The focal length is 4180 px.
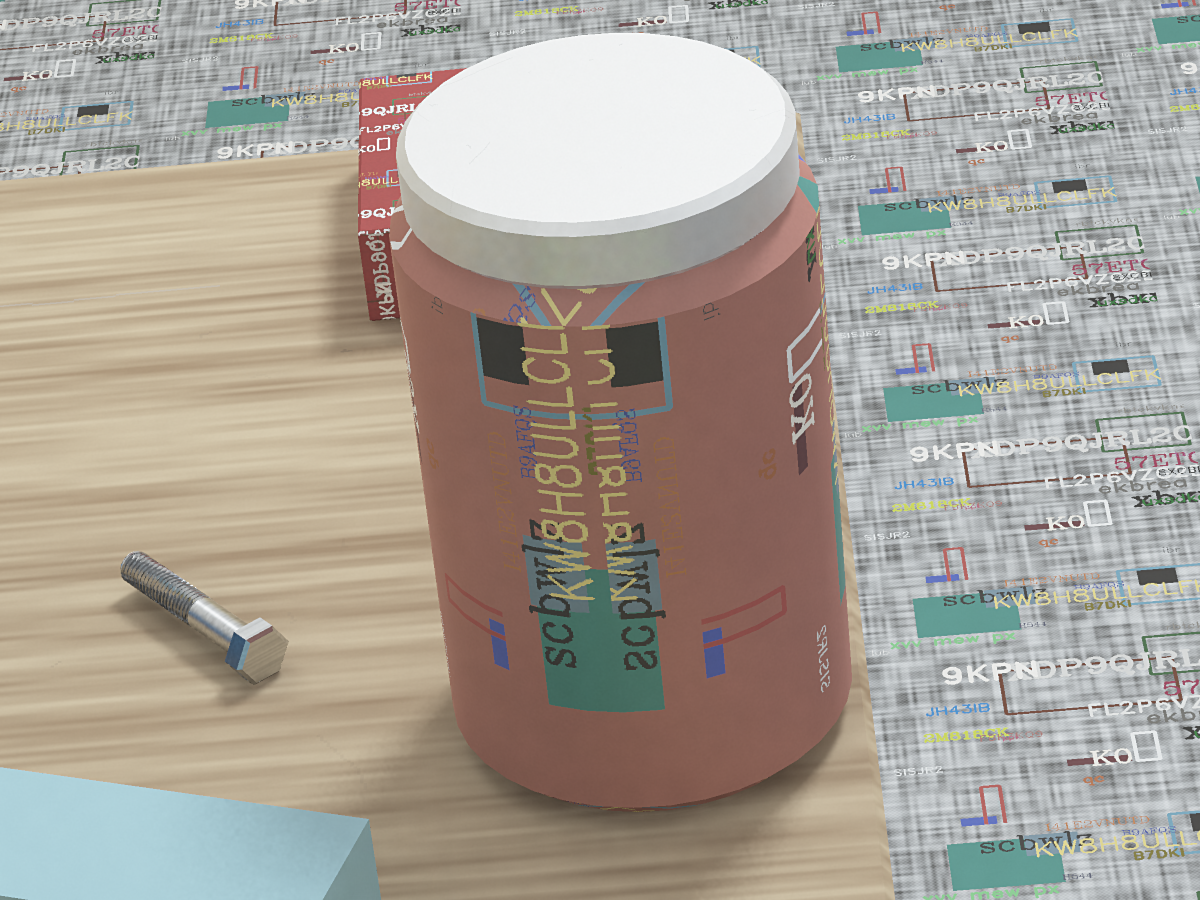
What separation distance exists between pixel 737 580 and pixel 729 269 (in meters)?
0.07

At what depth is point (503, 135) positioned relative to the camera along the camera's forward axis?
82.6 centimetres

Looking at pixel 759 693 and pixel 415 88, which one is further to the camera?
pixel 415 88

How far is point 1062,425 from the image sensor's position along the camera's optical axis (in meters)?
2.60

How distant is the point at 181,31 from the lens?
3147mm

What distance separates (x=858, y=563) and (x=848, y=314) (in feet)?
0.92

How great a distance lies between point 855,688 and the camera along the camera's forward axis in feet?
2.97

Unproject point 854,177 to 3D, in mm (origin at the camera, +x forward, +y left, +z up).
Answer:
(2877, -175, 187)

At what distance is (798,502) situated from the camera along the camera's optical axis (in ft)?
2.77

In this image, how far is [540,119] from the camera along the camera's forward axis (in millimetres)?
830

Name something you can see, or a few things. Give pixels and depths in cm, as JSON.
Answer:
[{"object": "jar", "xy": [624, 417], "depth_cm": 81.4}]

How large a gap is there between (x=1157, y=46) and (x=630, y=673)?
2.21 meters

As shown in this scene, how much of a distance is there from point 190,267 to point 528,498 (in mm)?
271

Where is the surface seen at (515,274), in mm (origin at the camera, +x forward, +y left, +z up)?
(804, 16, 34)

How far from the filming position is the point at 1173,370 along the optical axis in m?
2.64

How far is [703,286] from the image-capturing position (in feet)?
2.64

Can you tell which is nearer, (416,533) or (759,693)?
(759,693)

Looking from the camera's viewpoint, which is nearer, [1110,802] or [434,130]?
[434,130]
